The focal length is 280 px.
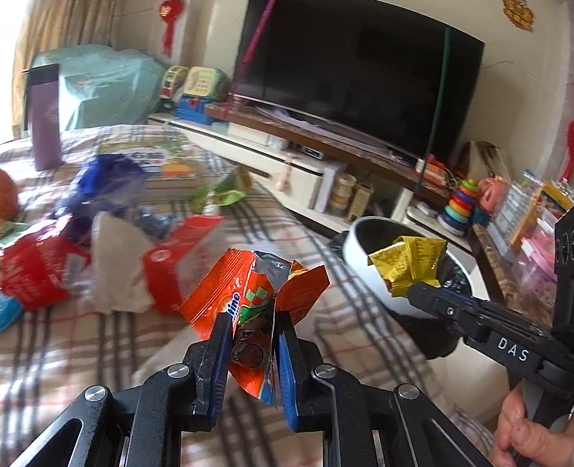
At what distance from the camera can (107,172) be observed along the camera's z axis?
0.179m

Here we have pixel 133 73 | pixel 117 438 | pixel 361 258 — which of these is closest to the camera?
pixel 117 438

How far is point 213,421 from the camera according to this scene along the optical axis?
6.0cm

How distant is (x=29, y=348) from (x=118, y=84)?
5.746ft

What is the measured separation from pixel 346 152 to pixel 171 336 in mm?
1107

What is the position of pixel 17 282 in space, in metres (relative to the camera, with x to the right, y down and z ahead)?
(-0.193, 0.032, 0.125)

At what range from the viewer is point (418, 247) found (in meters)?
0.205

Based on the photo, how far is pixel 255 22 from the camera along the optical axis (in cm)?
116.7

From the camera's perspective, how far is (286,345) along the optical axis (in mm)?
90

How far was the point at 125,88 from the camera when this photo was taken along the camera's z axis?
4.328 feet

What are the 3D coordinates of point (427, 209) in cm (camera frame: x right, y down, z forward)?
(64.9, -11.8, 114.9)

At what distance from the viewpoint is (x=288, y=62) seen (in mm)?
1259

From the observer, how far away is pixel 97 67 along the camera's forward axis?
4.150 ft

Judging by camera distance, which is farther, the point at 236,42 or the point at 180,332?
the point at 236,42

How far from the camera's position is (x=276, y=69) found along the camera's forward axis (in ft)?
4.278

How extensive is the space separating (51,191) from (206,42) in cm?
179.7

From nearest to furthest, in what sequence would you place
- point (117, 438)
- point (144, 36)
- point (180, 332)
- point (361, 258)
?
point (117, 438) < point (180, 332) < point (361, 258) < point (144, 36)

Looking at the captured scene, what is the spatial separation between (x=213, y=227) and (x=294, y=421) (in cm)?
18.1

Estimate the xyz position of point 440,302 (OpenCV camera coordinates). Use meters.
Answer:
(0.106, 0.044, 0.163)

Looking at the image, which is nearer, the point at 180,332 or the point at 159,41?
the point at 180,332

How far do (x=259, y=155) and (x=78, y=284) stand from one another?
1.187 meters

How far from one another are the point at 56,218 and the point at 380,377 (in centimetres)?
30.9

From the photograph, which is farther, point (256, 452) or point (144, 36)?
point (144, 36)
